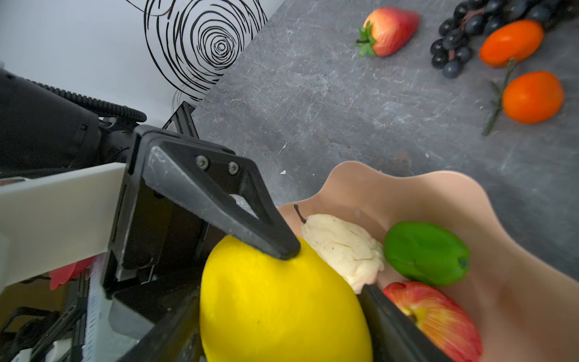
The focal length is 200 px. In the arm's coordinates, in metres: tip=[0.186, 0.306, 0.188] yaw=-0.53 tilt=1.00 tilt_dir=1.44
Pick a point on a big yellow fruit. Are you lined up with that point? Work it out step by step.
Big yellow fruit: at (282, 307)
Where the gripper would land if it went straight down: (280, 294)
Offset right in the picture ≈ 0.014 m
Offset up in the picture ≈ -0.002 m
Picture right, in the arm's axes = (cos(yaw), sin(yaw)) = (cos(-0.53), sin(-0.53)) = (0.863, -0.506)
Picture up, in the arm's axes = (-sin(yaw), cos(yaw)) = (0.506, 0.863)
Move = offset right × picture right + offset up × picture up = 0.014 × (0.863, -0.506) + (-0.002) × (0.506, 0.863) = (0.011, -0.009) m
Goal = tip + move = (0.186, 0.306) + (0.011, -0.009) = (0.197, 0.297) m
Distance to move = √(0.011² + (-0.009)²) = 0.014 m
Lined up (within 0.02 m)? 0.014 < 0.02, so yes
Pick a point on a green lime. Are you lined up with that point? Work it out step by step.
Green lime: at (426, 252)
Where the gripper would land if it went straight down: (280, 294)
Offset right in the picture ≈ 0.067 m
Offset up in the picture ≈ 0.022 m
Picture right, in the arm's axes = (cos(yaw), sin(yaw)) = (cos(-0.53), sin(-0.53)) = (0.863, -0.506)
Picture up, in the arm's axes = (-sin(yaw), cos(yaw)) = (0.506, 0.863)
Move = offset right × picture right + offset up × picture up = 0.067 × (0.863, -0.506) + 0.022 × (0.506, 0.863) = (0.069, -0.015) m
Goal = tip + move = (0.186, 0.306) + (0.069, -0.015) = (0.255, 0.291) m
Distance to move = √(0.069² + (-0.015)²) = 0.071 m
Lined up (within 0.02 m)? 0.071 ≥ 0.02, so no
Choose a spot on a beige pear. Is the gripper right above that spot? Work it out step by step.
Beige pear: at (341, 247)
Where the gripper would land if it went straight down: (280, 294)
Offset right in the picture ≈ 0.003 m
Offset up in the picture ≈ 0.028 m
Picture right, in the arm's axes = (cos(yaw), sin(yaw)) = (cos(-0.53), sin(-0.53)) = (0.863, -0.506)
Picture up, in the arm's axes = (-sin(yaw), cos(yaw)) = (0.506, 0.863)
Move = offset right × picture right + offset up × picture up = 0.003 × (0.863, -0.506) + 0.028 × (0.506, 0.863) = (0.017, 0.023) m
Goal = tip + move = (0.186, 0.306) + (0.017, 0.023) = (0.203, 0.329) m
Distance to move = √(0.017² + 0.023²) = 0.029 m
Lined up (within 0.02 m)? 0.029 ≥ 0.02, so no
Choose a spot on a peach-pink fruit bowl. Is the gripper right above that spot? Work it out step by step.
Peach-pink fruit bowl: at (407, 188)
Where the gripper would land if it went straight down: (280, 294)
Offset right in the picture ≈ 0.067 m
Offset up in the picture ≈ 0.080 m
Picture right, in the arm's axes = (cos(yaw), sin(yaw)) = (cos(-0.53), sin(-0.53)) = (0.863, -0.506)
Picture up, in the arm's axes = (-sin(yaw), cos(yaw)) = (0.506, 0.863)
Move = offset right × picture right + offset up × picture up = 0.067 × (0.863, -0.506) + 0.080 × (0.506, 0.863) = (0.098, 0.035) m
Goal = tip + move = (0.186, 0.306) + (0.098, 0.035) = (0.284, 0.341) m
Distance to move = √(0.098² + 0.035²) = 0.104 m
Lined up (within 0.02 m)? 0.104 ≥ 0.02, so no
